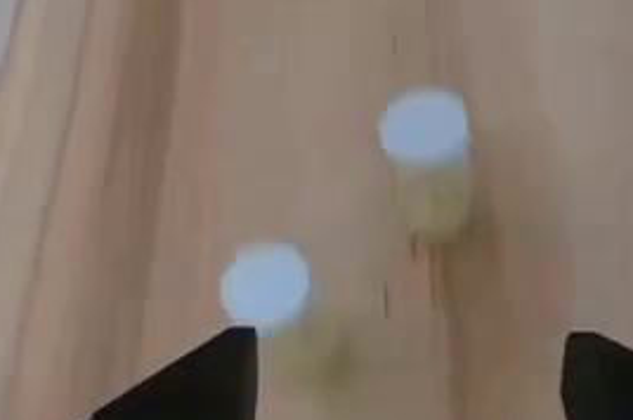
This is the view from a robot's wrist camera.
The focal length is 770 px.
If you listed the objects in the order a Hebrew reader scans a line, which comes first, the white cap at (x=268, y=279) or the bottle at (x=426, y=123)?
the bottle
If this photo were printed as a transparency, would the bottle at (x=426, y=123) appear on the left or right when viewed face-up?
right
If a scanner read this picture from top to bottom, which of the white cap at (x=268, y=279) or the bottle at (x=426, y=123) would get scanned last?
the white cap
